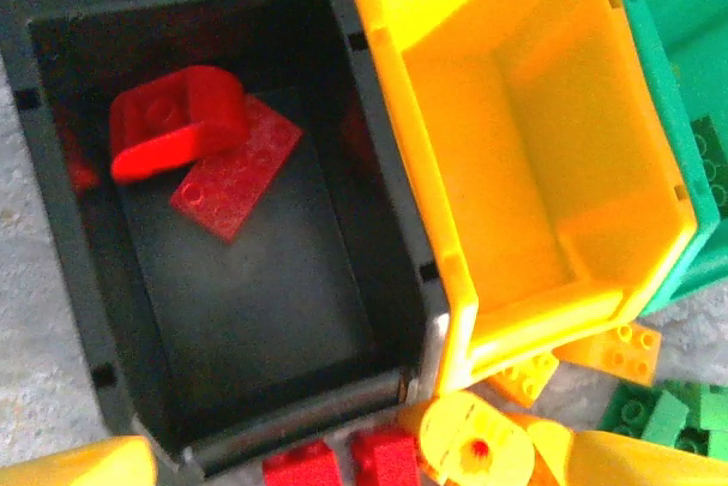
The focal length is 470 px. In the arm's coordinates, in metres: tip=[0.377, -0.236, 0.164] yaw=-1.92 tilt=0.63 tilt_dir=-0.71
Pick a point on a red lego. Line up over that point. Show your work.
Red lego: at (185, 115)
Spot straight below the gripper: (294, 403)
Offset right in the image ~ -0.048 m
Offset up in the image ~ 0.119 m
Image right, in the arm's axes = (cos(yaw), sin(yaw)) = (cos(-1.92), sin(-1.92)) = (-0.342, -0.940)
Image up, in the arm's axes = (-sin(yaw), cos(yaw)) = (0.940, -0.342)
Move = offset right * image right + offset up * image up = -0.048 * (-0.342, -0.940) + 0.119 * (0.940, -0.342) = (0.128, 0.004) m
Goal = tip + move = (0.377, -0.236) + (0.128, 0.004) = (0.505, -0.232) m
Length of the move = sqrt(0.128**2 + 0.004**2) = 0.128 m
Already lined up (within 0.02 m)? 0.128 >= 0.02, so no
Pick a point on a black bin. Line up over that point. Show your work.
Black bin: at (228, 352)
Spot straight below the gripper: (294, 403)
Offset right in the image ~ -0.028 m
Offset up in the image ~ 0.021 m
Image right, in the arm's axes = (cos(yaw), sin(yaw)) = (cos(-1.92), sin(-1.92)) = (-0.342, -0.940)
Image up, in the arm's axes = (-sin(yaw), cos(yaw)) = (0.940, -0.342)
Move = offset right * image right + offset up * image up = -0.028 * (-0.342, -0.940) + 0.021 * (0.940, -0.342) = (0.029, 0.019) m
Goal = tip + move = (0.377, -0.236) + (0.029, 0.019) = (0.406, -0.217) m
Length of the move = sqrt(0.029**2 + 0.019**2) = 0.035 m
Already lined up (within 0.02 m)? 0.035 >= 0.02, so no
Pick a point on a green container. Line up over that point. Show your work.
Green container: at (678, 30)
Spot straight below the gripper: (294, 403)
Offset right in the image ~ 0.237 m
Offset up in the image ~ 0.218 m
Image right, in the arm's axes = (cos(yaw), sin(yaw)) = (cos(-1.92), sin(-1.92)) = (-0.342, -0.940)
Image up, in the arm's axes = (-sin(yaw), cos(yaw)) = (0.940, -0.342)
Move = offset right * image right + offset up * image up = 0.237 * (-0.342, -0.940) + 0.218 * (0.940, -0.342) = (0.124, -0.297) m
Goal = tip + move = (0.377, -0.236) + (0.124, -0.297) = (0.501, -0.533) m
Length of the move = sqrt(0.124**2 + (-0.297)**2) = 0.322 m
Already lined up (within 0.02 m)? 0.322 >= 0.02, so no
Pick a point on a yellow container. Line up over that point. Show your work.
Yellow container: at (551, 193)
Spot straight below the gripper: (294, 403)
Offset right in the image ~ 0.145 m
Offset up in the image ~ 0.108 m
Image right, in the arm's axes = (cos(yaw), sin(yaw)) = (cos(-1.92), sin(-1.92)) = (-0.342, -0.940)
Image up, in the arm's axes = (-sin(yaw), cos(yaw)) = (0.940, -0.342)
Move = offset right * image right + offset up * image up = 0.145 * (-0.342, -0.940) + 0.108 * (0.940, -0.342) = (0.052, -0.173) m
Goal = tip + move = (0.377, -0.236) + (0.052, -0.173) = (0.429, -0.409) m
Length of the move = sqrt(0.052**2 + (-0.173)**2) = 0.181 m
Already lined up (within 0.02 m)? 0.181 >= 0.02, so no
